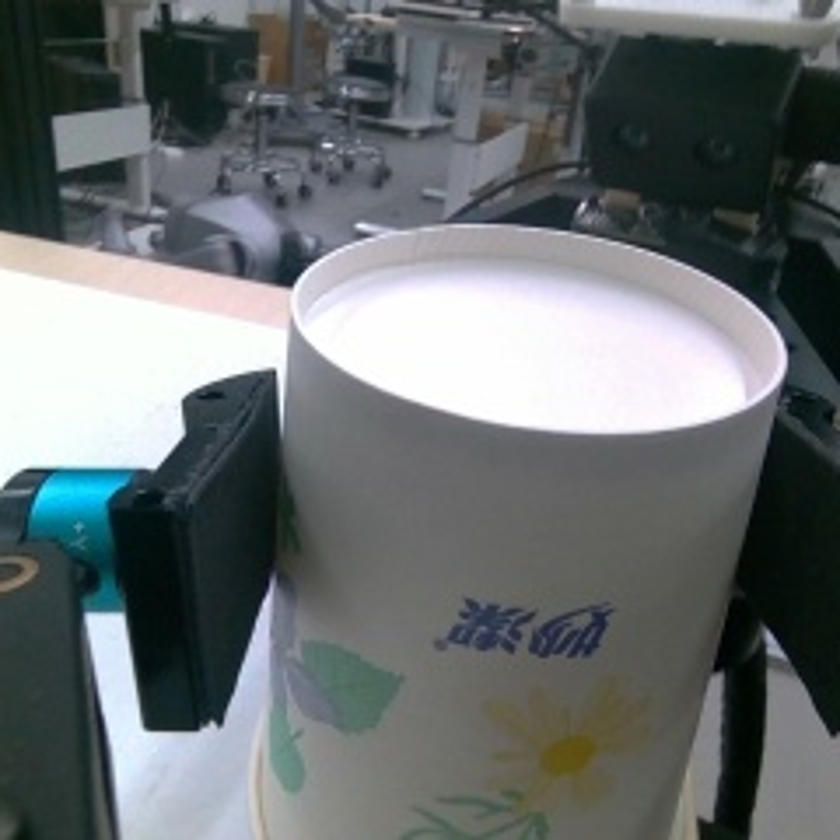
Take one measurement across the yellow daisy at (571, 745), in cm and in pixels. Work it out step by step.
Actual size: about 1.8 cm
Edges: (494, 756), (647, 736)
Apparent size = sqrt((647 - 494)^2 + (756 - 736)^2) = 154 px
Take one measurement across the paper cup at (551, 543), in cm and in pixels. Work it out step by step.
Actual size: about 5.2 cm
Edges: (283, 526), (737, 555)
Apparent size = sqrt((737 - 283)^2 + (555 - 526)^2) = 455 px
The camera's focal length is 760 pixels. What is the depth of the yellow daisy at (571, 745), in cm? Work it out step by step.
Distance = focal length * actual size / apparent size = 760 * 1.8 / 154 = 8.9 cm
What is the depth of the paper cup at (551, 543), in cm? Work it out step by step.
Distance = focal length * actual size / apparent size = 760 * 5.2 / 455 = 8.7 cm
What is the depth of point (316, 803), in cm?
9.4
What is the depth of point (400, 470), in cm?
7.4
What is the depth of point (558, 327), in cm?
9.1
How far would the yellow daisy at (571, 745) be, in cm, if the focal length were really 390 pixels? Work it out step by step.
Distance = focal length * actual size / apparent size = 390 * 1.8 / 154 = 4.6 cm
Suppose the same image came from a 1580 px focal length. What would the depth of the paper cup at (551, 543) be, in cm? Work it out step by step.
Distance = focal length * actual size / apparent size = 1580 * 5.2 / 455 = 18.1 cm
